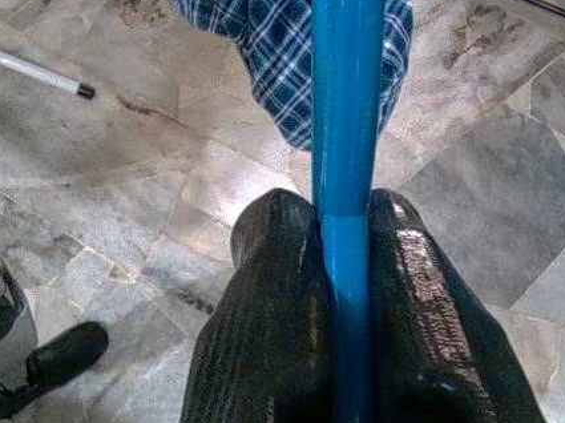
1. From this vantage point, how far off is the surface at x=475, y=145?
104.3 cm
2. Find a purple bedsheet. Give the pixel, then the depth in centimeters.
not in this picture
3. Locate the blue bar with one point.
x=348, y=85
